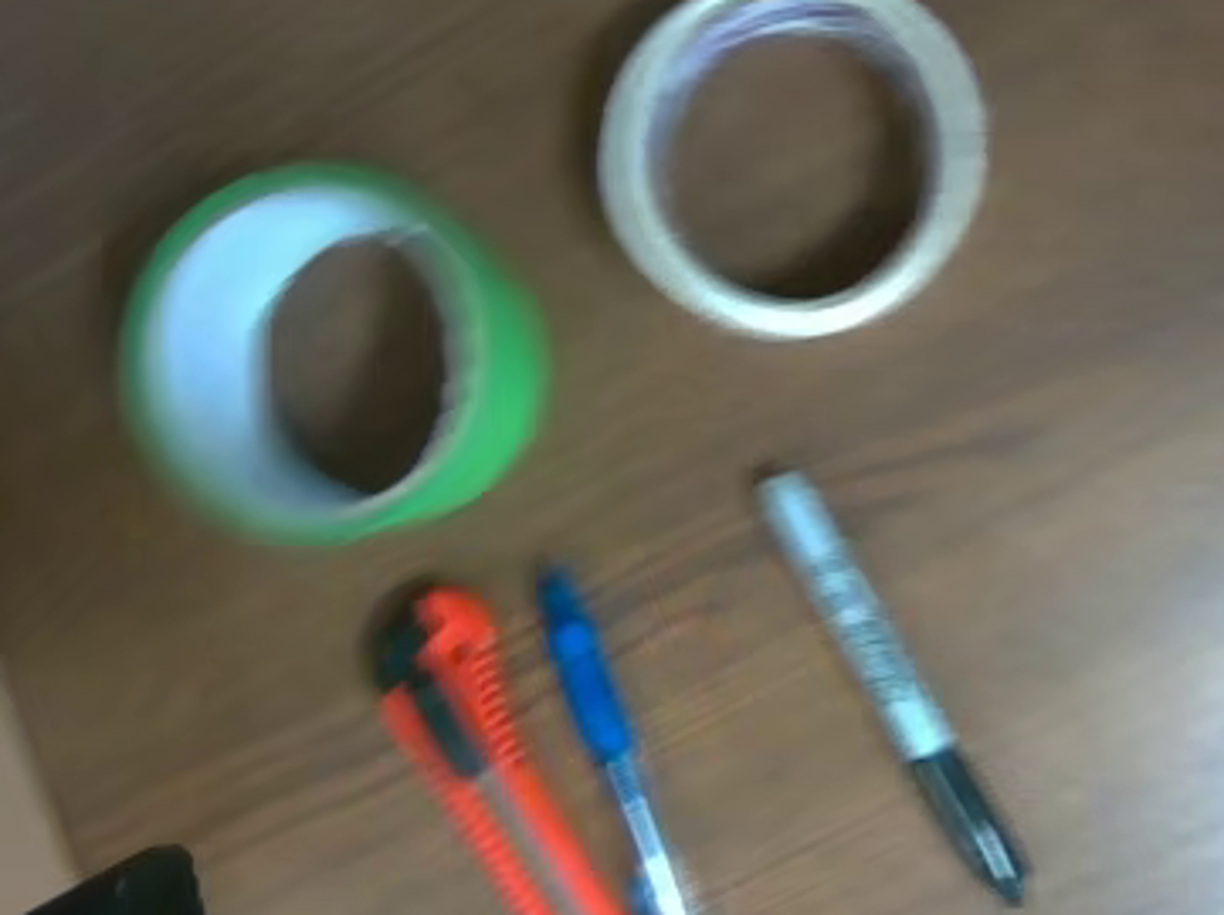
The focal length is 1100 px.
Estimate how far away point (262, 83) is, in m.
0.312
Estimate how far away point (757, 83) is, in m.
0.303
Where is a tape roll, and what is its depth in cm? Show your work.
Location: (313, 205)
Opposite edges: (183, 219), (464, 499)
Span in the image = √((464 - 183)² + (499 - 219)²) = 397 px
Actual span ≈ 9.4 cm
Distance = focal length · actual span / span in the image = 1100 · 9.4 / 397 = 26.0 cm
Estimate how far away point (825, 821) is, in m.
0.314
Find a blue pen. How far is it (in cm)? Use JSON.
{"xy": [574, 642], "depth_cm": 30.6}
